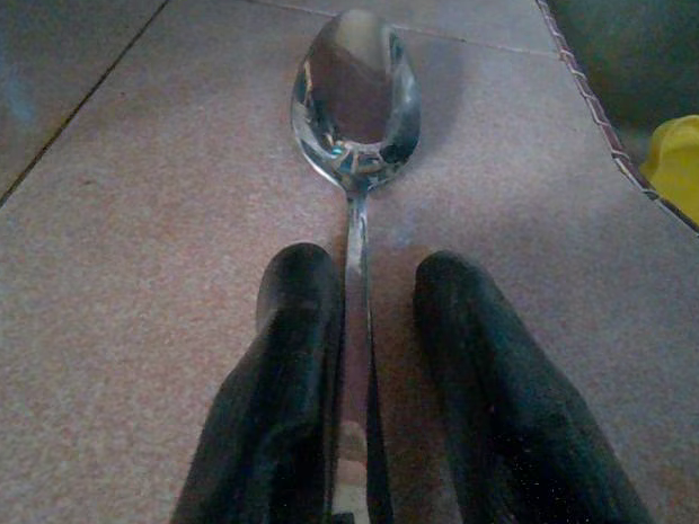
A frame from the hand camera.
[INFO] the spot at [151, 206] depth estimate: 0.121 m
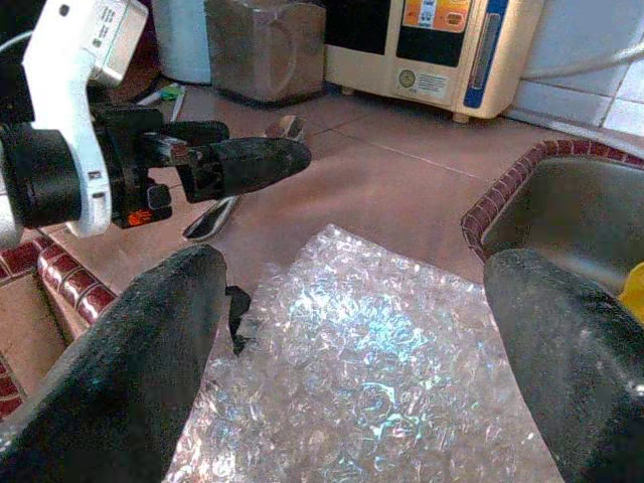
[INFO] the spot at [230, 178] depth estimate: 0.206 m
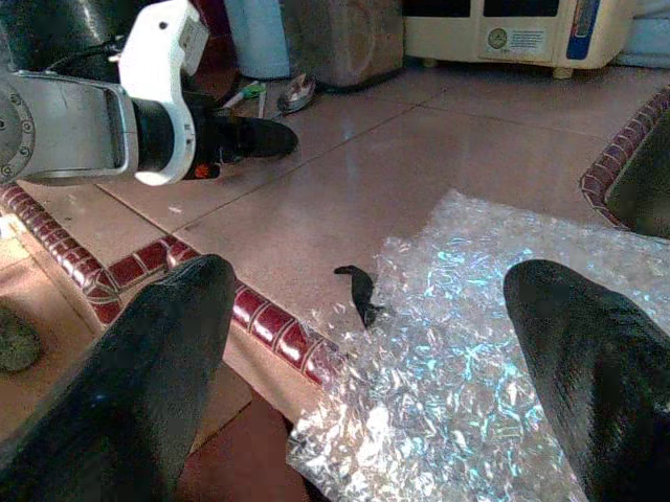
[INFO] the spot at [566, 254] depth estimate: 0.142 m
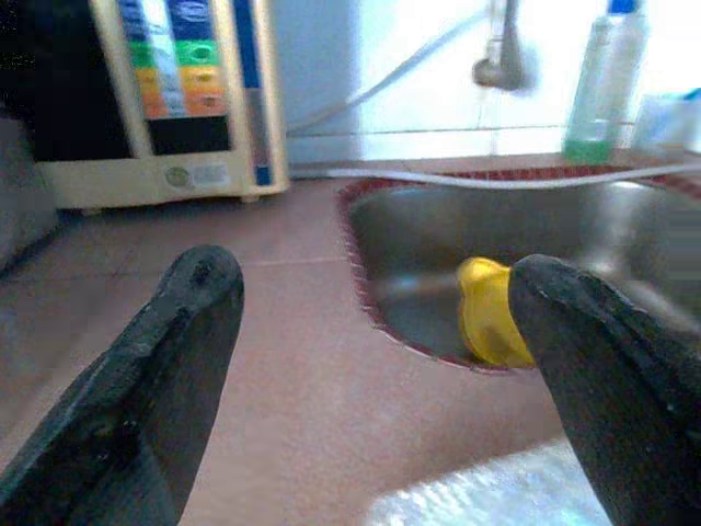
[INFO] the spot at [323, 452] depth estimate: 0.197 m
